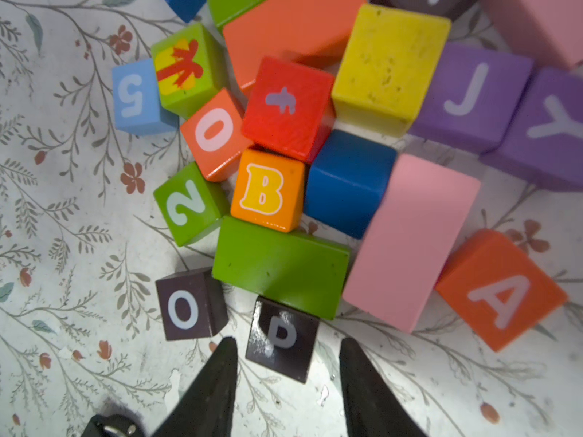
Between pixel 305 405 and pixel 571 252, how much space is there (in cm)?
13.0

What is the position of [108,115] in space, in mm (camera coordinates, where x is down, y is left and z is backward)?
(-60, 116, -152)

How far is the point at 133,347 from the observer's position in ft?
0.50

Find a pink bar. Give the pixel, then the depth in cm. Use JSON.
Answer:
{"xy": [411, 242], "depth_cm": 9.6}

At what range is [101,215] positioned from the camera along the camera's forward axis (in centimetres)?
15.7

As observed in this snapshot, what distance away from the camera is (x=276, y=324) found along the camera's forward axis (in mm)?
110

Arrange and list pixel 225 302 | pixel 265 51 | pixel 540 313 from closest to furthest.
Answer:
pixel 540 313 → pixel 265 51 → pixel 225 302

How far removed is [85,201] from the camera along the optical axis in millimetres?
160

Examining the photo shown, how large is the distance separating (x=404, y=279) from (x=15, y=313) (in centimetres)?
26.7

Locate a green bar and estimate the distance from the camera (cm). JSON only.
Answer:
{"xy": [282, 264], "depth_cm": 10.9}

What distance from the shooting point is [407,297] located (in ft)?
0.32

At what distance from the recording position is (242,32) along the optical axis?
4.34 inches

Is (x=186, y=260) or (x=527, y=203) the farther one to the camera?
(x=186, y=260)

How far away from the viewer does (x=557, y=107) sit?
0.274ft

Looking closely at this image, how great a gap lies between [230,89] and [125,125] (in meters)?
0.06

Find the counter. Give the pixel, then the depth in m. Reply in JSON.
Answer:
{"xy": [36, 226], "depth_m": 0.172}

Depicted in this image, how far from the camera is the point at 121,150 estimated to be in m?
0.15

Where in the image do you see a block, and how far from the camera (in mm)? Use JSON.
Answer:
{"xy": [501, 290], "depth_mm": 89}

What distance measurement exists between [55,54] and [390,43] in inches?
8.43

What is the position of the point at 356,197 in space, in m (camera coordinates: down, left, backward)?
(-0.008, -0.026, -0.099)

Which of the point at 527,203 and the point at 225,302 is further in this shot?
the point at 225,302
